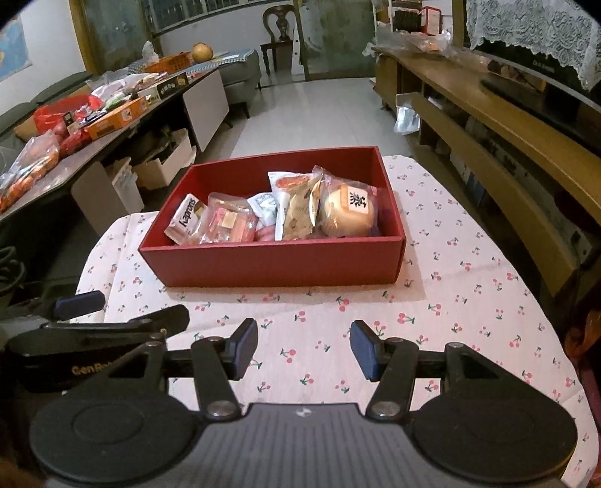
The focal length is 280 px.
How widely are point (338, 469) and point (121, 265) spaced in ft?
1.445

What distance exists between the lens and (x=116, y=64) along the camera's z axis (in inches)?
72.88

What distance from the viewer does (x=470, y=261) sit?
30.2 centimetres

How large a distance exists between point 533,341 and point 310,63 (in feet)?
9.047

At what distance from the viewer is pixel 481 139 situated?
431 millimetres

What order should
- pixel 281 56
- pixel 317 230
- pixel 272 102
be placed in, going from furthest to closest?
pixel 281 56 > pixel 272 102 > pixel 317 230

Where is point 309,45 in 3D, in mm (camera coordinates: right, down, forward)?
(52, -2008, 2039)

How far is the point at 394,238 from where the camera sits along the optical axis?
24.9 cm

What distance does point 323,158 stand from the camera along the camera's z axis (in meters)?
0.388

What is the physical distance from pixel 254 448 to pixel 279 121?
1.643 meters

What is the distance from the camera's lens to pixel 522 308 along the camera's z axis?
0.248 m

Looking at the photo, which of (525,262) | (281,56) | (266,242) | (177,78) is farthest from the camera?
(281,56)

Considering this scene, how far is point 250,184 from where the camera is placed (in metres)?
0.431

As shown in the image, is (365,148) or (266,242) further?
(365,148)

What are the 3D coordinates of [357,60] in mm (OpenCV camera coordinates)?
(496, -1860, 2069)

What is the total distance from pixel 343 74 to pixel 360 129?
4.753 ft

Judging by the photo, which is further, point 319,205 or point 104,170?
point 104,170

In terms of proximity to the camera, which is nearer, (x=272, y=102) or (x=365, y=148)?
(x=365, y=148)

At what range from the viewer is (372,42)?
1425 mm

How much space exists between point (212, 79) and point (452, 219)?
1338mm

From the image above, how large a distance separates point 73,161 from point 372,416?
77.1 cm

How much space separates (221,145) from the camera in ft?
4.344

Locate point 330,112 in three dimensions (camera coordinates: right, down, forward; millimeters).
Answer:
(157, -865, 1461)
